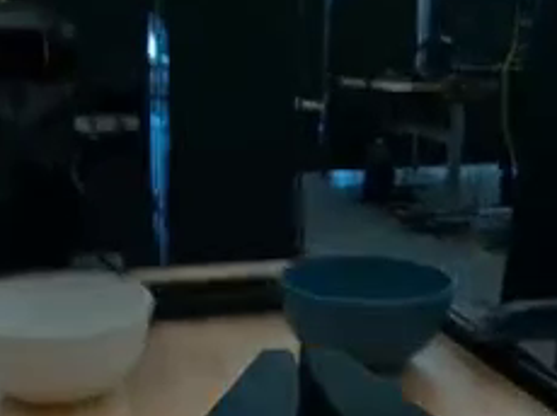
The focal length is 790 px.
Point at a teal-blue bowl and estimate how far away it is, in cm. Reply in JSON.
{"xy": [340, 320], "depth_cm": 61.7}
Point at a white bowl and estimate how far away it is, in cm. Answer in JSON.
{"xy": [27, 344], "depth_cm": 54.8}
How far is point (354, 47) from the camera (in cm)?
514.8
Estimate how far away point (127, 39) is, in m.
2.77
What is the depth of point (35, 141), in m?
0.58
